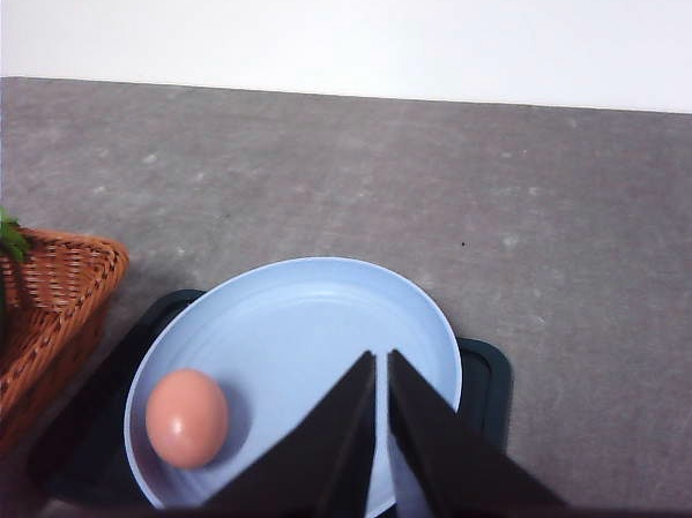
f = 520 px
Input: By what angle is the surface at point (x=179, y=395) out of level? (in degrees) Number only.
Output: 5
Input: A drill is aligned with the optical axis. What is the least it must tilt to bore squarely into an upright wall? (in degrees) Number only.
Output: 40
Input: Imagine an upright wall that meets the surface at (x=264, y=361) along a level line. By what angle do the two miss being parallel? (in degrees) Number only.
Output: 83
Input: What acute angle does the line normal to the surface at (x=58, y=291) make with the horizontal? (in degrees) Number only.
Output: 20
